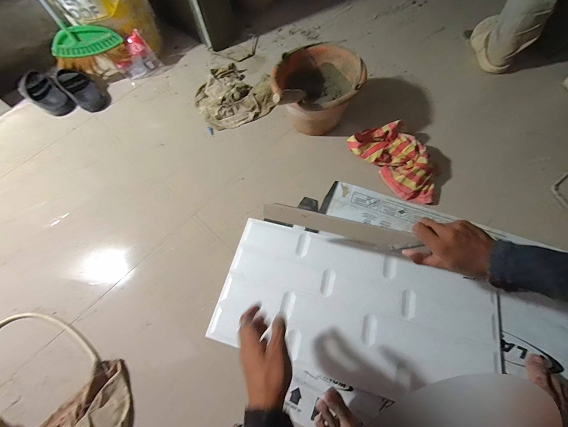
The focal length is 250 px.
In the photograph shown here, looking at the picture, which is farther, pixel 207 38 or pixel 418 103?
pixel 207 38

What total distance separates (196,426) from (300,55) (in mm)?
932

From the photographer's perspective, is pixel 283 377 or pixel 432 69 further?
pixel 432 69

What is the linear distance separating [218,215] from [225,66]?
1.860 feet

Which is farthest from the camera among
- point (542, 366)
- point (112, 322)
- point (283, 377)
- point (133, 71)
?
point (133, 71)

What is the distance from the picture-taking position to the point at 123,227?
0.691 metres

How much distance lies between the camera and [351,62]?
2.253ft

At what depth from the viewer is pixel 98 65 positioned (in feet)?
2.916

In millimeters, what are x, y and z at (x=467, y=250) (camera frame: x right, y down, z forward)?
(288, 59, 389)

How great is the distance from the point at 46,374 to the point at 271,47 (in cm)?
118.3

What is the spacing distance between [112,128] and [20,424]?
797mm

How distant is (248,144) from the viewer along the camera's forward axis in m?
0.784

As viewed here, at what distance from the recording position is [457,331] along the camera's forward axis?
1.725ft

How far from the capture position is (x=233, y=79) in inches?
34.65

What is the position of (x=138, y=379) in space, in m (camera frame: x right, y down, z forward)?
(-0.318, 0.362, 0.539)

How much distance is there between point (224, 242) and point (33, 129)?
864 millimetres

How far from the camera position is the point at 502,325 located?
0.526m

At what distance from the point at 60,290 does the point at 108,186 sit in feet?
1.001

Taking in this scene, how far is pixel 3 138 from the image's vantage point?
0.876m

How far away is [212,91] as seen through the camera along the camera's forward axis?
86.4cm

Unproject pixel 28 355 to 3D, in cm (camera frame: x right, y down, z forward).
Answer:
(-58.3, 32.3, 56.4)

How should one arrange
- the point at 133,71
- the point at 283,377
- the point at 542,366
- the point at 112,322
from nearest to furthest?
1. the point at 283,377
2. the point at 542,366
3. the point at 112,322
4. the point at 133,71

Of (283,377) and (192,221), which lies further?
(192,221)
